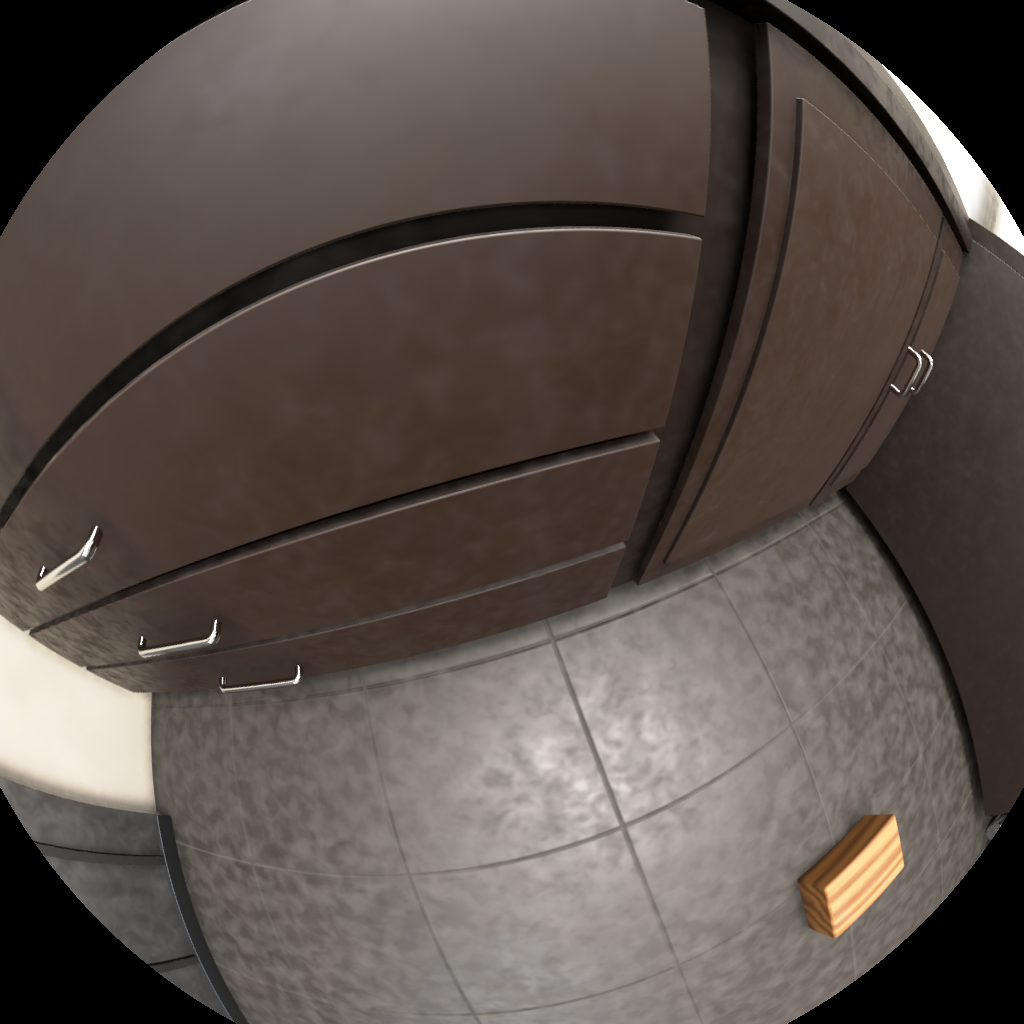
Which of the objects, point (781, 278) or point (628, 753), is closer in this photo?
point (781, 278)

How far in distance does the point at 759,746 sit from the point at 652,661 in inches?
11.59

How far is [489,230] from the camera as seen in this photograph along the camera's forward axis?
0.506ft

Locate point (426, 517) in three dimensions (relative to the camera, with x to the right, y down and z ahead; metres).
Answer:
(-0.071, 0.005, 0.286)

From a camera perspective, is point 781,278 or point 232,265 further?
point 781,278

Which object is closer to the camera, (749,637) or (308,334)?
(308,334)

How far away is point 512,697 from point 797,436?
0.617 meters

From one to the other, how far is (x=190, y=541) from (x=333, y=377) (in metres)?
0.209

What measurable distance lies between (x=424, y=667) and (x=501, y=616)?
23.4 centimetres

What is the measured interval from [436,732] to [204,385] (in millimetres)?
608

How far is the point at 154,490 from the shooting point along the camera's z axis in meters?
0.165

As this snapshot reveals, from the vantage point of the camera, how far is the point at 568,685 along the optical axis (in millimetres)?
568

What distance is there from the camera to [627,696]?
543 millimetres

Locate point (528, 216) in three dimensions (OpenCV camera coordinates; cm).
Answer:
(1.0, -17.1, 15.2)

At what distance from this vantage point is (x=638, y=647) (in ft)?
1.961

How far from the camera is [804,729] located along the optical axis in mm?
427

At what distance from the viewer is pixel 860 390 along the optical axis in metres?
0.326

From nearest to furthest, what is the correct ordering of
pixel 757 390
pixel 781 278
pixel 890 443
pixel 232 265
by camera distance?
pixel 232 265, pixel 781 278, pixel 757 390, pixel 890 443

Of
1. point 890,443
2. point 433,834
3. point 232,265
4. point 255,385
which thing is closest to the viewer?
point 232,265

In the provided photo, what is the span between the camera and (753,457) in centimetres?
36.1

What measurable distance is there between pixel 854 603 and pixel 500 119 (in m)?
1.071

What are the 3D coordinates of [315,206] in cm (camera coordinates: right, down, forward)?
(-9.0, -14.0, 9.8)

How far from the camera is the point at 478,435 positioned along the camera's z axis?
9.35 inches
